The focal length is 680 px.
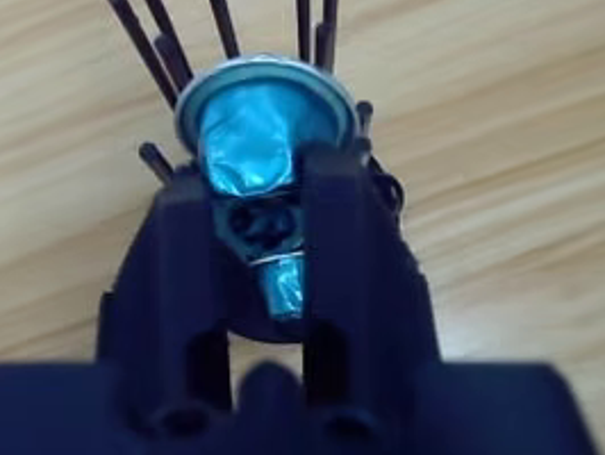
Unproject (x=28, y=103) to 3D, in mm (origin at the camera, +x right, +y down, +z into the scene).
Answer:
(-142, -64, 341)

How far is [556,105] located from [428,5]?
0.264 ft

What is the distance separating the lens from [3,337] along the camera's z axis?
322mm

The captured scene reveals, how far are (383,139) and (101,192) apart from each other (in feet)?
0.469

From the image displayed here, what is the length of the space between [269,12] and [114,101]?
0.092m

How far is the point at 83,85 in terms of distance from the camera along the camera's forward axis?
1.123ft

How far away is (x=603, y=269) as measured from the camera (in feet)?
1.059

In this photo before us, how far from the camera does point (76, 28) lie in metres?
0.347

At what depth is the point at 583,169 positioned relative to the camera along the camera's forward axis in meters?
0.330

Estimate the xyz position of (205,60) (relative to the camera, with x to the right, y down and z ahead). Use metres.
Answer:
(-0.050, -0.086, 0.342)

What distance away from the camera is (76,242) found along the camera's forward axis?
0.329m

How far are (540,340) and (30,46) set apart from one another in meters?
0.293

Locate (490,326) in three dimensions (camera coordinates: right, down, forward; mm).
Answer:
(86, 46, 320)

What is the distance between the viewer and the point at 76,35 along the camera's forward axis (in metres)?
0.347

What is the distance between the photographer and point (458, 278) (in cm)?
32.4

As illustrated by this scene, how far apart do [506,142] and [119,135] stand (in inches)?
7.55

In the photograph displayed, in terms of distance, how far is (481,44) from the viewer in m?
0.341
